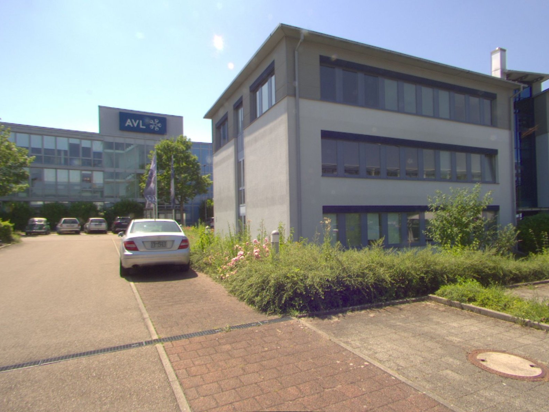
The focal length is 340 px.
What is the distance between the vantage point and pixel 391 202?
16.2m

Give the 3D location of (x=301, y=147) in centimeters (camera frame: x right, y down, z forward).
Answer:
(115, -238, 1432)

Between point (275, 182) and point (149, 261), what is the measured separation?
26.7 ft

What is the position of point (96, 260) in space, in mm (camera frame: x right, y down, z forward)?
(-6262, 1858, 12002)

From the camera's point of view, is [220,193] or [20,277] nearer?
[20,277]

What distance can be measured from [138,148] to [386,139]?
3779 centimetres

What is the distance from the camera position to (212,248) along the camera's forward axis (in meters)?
10.1

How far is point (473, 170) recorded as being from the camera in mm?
19715

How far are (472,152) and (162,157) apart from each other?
98.5ft

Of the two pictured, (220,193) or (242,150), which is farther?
(220,193)

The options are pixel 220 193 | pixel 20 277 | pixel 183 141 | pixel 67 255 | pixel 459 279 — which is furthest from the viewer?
pixel 183 141

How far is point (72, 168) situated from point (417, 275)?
43518 mm

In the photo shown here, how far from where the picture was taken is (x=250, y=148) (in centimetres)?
1840

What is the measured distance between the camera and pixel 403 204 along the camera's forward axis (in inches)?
648

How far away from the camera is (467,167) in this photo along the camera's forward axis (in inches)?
736

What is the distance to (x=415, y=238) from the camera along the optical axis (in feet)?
56.5

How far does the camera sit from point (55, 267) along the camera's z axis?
10.5 metres

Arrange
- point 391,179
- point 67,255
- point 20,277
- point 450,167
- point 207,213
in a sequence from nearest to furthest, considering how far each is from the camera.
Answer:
point 20,277
point 67,255
point 391,179
point 450,167
point 207,213

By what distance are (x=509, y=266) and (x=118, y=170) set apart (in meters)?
43.5

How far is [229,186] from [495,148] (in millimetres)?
16445

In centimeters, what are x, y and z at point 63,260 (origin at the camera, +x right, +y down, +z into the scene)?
(-750, 187, 1216)

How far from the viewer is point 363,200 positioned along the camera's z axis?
15.5 m

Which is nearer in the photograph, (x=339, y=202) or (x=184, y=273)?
(x=184, y=273)
